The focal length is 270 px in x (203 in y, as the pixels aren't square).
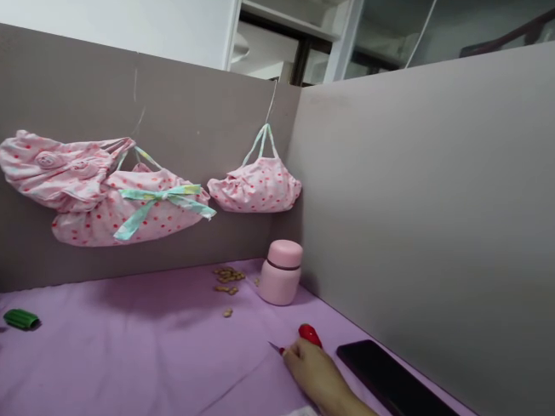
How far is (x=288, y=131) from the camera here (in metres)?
0.658

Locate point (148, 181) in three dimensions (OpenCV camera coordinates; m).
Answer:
(-0.203, -0.055, 0.385)

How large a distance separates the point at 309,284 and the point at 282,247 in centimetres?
17.7

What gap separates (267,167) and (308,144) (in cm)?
13.4

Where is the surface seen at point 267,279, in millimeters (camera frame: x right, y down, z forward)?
(-27, 192, 595)

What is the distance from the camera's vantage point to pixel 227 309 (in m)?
0.553

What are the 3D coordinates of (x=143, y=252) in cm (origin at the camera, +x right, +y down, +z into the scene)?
(-30.6, 13.6, 58.2)

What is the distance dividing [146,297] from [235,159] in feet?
1.403

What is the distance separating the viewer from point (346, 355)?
1.691 ft

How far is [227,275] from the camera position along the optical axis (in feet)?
2.192

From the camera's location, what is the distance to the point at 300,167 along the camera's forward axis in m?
0.646

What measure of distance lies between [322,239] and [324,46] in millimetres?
3129

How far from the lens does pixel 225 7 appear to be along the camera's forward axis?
1.577 m

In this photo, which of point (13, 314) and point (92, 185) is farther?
point (13, 314)

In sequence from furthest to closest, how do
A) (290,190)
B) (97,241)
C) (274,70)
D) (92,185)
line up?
(274,70), (290,190), (97,241), (92,185)

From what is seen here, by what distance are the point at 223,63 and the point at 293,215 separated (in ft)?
6.570

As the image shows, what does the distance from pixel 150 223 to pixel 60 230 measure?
0.140 metres

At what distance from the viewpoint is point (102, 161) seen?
371 millimetres

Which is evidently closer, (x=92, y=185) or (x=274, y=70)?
(x=92, y=185)

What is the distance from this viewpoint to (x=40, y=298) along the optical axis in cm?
45.2

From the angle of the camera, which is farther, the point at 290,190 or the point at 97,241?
the point at 290,190

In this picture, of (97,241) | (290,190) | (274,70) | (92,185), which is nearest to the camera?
(92,185)

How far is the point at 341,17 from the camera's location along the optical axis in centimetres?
250.5
